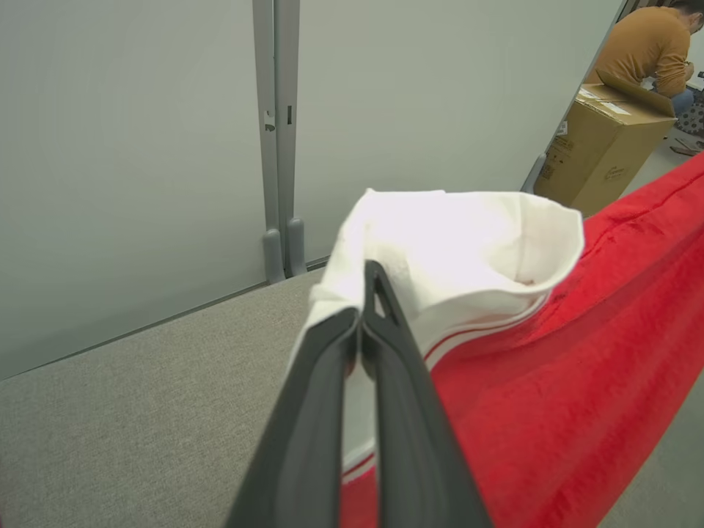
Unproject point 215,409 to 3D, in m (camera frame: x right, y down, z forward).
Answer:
(-0.132, 0.140, 0.346)

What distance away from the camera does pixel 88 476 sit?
0.295 metres

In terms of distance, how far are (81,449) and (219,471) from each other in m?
0.125

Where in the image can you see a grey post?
(269, 147)

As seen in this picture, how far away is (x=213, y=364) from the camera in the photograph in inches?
14.95

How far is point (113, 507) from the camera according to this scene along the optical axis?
0.283 metres

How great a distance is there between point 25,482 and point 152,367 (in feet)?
0.430

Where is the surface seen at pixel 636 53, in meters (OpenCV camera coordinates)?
(1.198, -0.885, 1.444)

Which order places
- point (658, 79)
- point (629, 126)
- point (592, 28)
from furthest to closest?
point (658, 79), point (629, 126), point (592, 28)

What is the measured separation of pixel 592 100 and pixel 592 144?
128mm

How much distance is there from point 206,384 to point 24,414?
6.52 inches

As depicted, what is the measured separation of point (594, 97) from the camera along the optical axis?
1014 millimetres

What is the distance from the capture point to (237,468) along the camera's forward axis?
314 millimetres

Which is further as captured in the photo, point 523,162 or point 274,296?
point 523,162

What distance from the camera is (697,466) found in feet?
1.256

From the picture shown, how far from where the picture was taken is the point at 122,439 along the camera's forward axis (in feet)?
1.044

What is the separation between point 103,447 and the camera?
1.023ft

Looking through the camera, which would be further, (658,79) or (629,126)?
(658,79)
